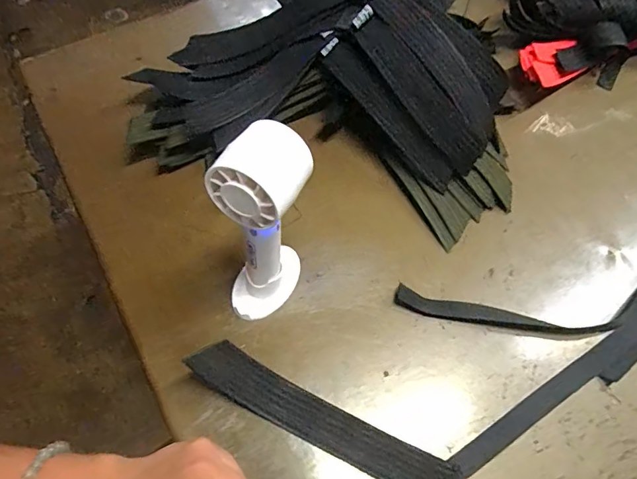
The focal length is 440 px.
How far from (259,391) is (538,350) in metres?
0.22

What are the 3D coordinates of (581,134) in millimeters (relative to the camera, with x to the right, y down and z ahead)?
(281, -112, 466)

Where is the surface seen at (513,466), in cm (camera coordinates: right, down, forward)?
(13.7, 15.9, 30.6)

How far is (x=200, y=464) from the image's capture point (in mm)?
274

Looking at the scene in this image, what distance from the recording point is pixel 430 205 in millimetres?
415

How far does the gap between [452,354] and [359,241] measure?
0.13m

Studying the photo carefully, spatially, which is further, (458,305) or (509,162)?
(509,162)

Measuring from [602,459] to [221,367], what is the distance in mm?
278

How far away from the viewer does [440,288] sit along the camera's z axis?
37.6cm

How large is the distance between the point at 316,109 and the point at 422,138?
114mm

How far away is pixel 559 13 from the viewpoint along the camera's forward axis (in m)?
0.52

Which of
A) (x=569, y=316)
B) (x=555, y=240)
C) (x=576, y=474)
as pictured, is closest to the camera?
(x=576, y=474)

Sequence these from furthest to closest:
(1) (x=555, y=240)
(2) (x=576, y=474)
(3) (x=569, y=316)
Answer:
1. (1) (x=555, y=240)
2. (3) (x=569, y=316)
3. (2) (x=576, y=474)

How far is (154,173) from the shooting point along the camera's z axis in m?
0.44

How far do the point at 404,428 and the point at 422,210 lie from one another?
0.644 feet

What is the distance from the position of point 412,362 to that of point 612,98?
394 millimetres

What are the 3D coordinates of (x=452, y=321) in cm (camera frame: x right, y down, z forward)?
(11.2, 6.8, 36.2)

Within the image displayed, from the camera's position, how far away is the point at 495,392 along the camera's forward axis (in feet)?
1.09

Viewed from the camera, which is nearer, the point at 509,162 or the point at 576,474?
the point at 576,474

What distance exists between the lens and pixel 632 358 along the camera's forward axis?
1.103ft

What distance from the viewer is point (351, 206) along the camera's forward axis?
16.77 inches

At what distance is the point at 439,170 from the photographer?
16.36 inches

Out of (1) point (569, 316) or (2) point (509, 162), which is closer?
(1) point (569, 316)
